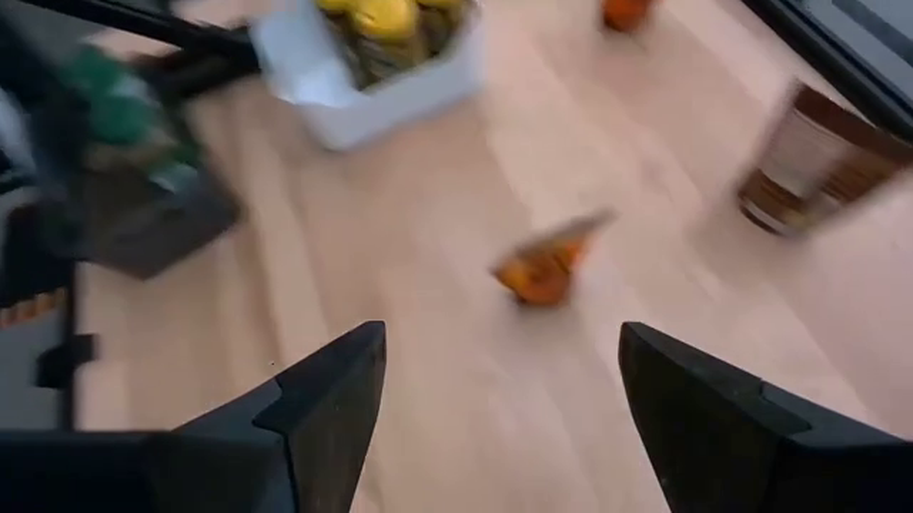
(1) Someone behind the camera is looking at the green lid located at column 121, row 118. Which way should they turn their head to see the orange packet located at column 534, row 271, left or right?
Solution: right
(2) Would pushing the green lid to the left, as seen from the camera, move it toward the brown packet located at column 832, row 157?
Solution: no
(3) If a right-to-left scan line sweeps across the photo, does it pass the gripper before or after the brown packet located at column 832, row 157?
Solution: after
(4) Pulling a blind down over this picture from the top, which disappears first: the green lid or the orange packet located at column 534, row 271?
Solution: the green lid
